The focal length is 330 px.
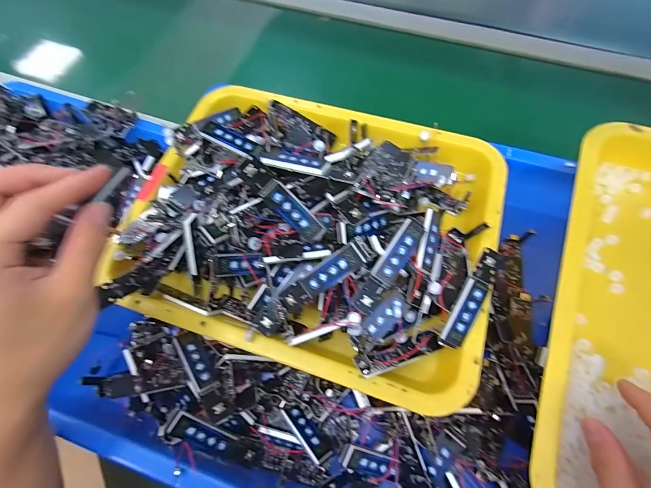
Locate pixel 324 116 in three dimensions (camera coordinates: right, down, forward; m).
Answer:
(-0.002, -0.140, 0.360)

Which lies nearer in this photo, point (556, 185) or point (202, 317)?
point (202, 317)

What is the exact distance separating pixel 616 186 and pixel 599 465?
23.3 cm

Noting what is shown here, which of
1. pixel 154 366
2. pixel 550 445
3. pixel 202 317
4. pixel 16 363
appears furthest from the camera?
pixel 154 366

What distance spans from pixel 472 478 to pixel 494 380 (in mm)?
78

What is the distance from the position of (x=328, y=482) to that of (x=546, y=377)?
0.19 metres

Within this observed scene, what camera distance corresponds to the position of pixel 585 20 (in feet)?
2.24

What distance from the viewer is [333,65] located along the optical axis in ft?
2.12

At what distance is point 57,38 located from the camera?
1205mm

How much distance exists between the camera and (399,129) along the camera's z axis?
34.0 centimetres

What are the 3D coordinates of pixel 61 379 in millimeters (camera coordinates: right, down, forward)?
(-226, 117, 282)

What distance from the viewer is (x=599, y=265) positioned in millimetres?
274

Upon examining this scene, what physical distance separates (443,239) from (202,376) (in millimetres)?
228

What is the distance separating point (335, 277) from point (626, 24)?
0.86m

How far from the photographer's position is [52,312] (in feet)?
0.58

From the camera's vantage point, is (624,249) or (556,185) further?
(556,185)

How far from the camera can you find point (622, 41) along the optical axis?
0.68 m

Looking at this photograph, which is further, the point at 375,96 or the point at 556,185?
the point at 375,96

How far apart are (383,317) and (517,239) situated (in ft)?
0.66

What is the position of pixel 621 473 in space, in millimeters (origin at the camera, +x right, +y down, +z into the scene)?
(170, 132, 189)

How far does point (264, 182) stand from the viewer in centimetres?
23.7

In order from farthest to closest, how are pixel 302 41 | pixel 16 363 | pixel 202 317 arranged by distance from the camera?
pixel 302 41
pixel 202 317
pixel 16 363

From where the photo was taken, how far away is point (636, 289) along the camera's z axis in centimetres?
26.5
